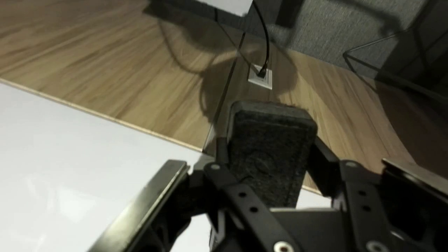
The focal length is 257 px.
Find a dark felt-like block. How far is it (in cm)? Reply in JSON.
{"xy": [271, 132], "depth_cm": 14.3}
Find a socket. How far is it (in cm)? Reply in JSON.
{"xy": [260, 77], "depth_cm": 84.9}
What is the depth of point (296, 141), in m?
0.14
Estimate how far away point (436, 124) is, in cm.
106.0
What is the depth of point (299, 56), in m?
1.16
